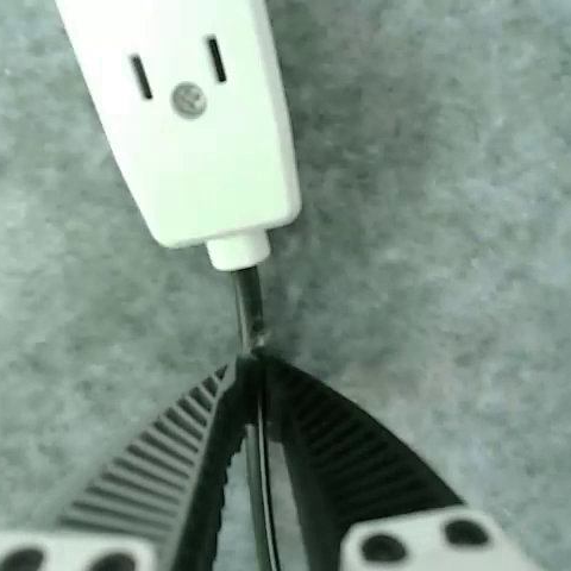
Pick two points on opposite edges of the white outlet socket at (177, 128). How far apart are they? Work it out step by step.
True size ≈ 2.9 cm
Opposite edges: (110, 142), (286, 106)
Size in pixels = √((286 - 110)² + (142 - 106)²) = 180 px
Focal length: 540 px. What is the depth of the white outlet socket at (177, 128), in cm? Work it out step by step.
Depth = focal length · true size / size in pixels = 540 · 2.9 / 180 = 8.7 cm
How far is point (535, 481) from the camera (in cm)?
13.0
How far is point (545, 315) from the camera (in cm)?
12.2
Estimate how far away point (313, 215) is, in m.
0.115
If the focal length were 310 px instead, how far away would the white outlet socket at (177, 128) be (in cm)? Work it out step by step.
Depth = focal length · true size / size in pixels = 310 · 2.9 / 180 = 5.0 cm
